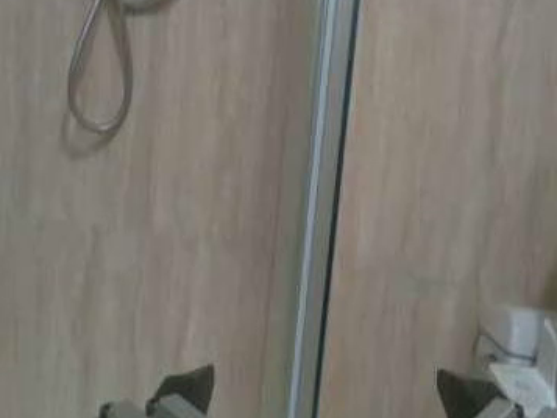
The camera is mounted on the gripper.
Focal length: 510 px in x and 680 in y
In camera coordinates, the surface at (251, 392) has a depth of 110.3 centimetres.
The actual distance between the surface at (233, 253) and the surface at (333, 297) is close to 22.7 centimetres.
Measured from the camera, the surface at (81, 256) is 107.4 centimetres away.
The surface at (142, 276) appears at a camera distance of 108.2 centimetres.
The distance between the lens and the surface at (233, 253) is 108.9 centimetres.
